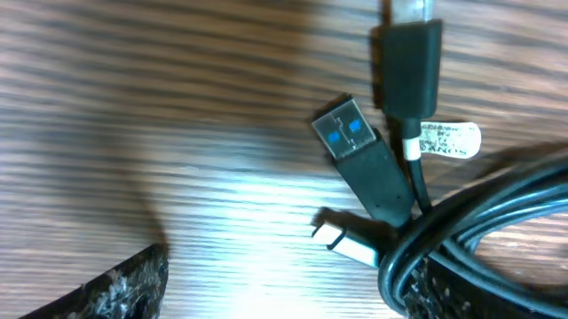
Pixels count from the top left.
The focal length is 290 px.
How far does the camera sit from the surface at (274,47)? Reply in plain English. In this image, the depth of the surface at (274,47) is roughly 6.8 centimeters.
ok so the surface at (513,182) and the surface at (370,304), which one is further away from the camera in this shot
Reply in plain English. Of the surface at (513,182) and the surface at (370,304), the one farther from the camera is the surface at (370,304).
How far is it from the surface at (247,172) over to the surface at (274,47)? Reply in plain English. The distance of the surface at (247,172) from the surface at (274,47) is about 3.6 centimeters.
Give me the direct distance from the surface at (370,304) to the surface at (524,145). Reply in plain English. The distance of the surface at (370,304) from the surface at (524,145) is about 8.1 centimeters.
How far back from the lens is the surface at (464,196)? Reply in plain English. Looking through the camera, the surface at (464,196) is about 8.6 centimeters away.
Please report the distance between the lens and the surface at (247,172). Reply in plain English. The distance from the camera to the surface at (247,172) is 8.5 centimeters.
